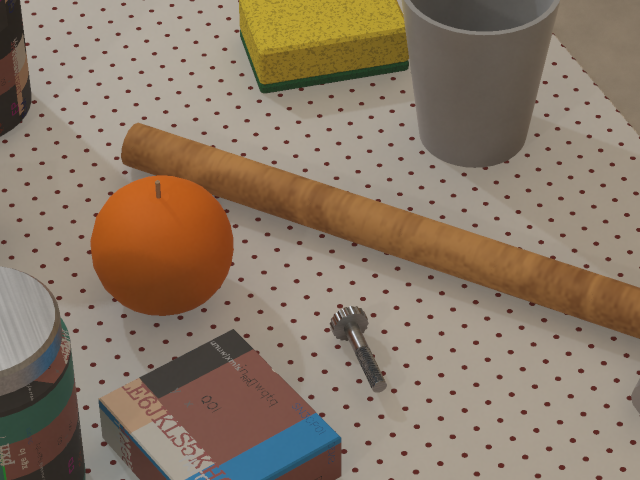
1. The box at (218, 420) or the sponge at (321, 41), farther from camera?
sponge
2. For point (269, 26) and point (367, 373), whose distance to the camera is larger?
point (269, 26)
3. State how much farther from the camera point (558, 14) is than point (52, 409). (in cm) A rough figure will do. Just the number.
140
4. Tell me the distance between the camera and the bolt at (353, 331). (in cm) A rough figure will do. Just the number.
112
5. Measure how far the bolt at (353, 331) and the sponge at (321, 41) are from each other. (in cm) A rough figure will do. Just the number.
21
